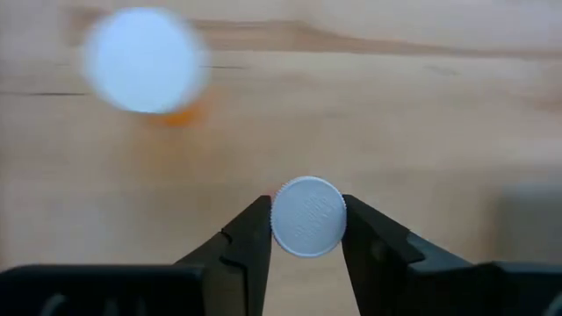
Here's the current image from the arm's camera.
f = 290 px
The white cap @ (x=143, y=61) — depth? Answer in a sentence. (Use absent if it's out of view.) From the lens, the white cap @ (x=143, y=61) is about 4.9 in away.
